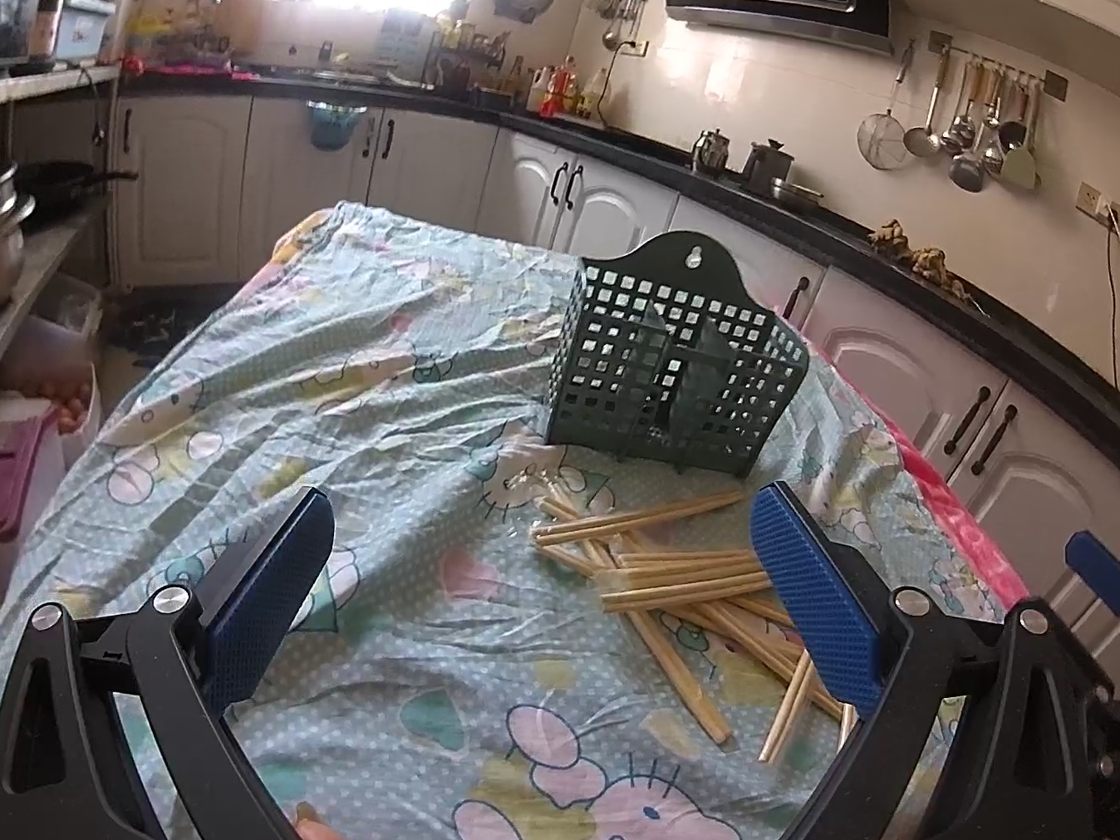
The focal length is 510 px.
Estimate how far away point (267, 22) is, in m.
1.427
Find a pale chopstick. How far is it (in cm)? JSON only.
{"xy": [634, 518], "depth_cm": 29.3}
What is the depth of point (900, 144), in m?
1.024
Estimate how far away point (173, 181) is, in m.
1.130
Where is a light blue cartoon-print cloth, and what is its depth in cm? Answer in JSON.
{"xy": [459, 706], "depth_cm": 17.8}
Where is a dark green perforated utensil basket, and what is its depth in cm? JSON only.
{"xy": [670, 369], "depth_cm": 34.9}
